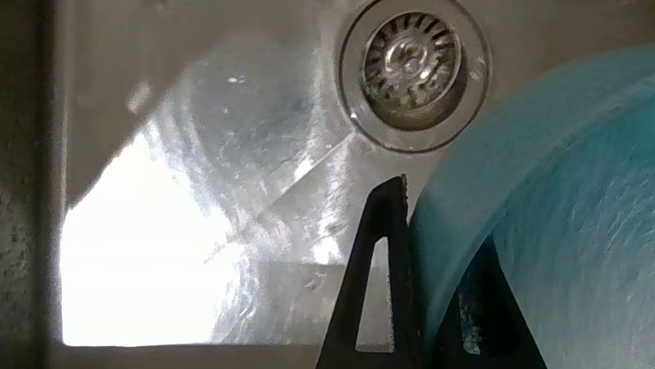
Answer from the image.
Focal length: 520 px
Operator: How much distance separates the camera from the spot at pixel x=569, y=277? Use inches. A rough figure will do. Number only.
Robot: 6
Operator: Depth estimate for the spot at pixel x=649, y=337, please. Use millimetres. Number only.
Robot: 144
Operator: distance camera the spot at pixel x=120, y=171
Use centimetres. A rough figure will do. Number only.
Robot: 34
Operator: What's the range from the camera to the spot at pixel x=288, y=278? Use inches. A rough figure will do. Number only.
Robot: 15
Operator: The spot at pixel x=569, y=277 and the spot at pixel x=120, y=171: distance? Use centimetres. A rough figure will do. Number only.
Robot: 29
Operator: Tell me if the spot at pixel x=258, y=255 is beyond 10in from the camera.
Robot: yes
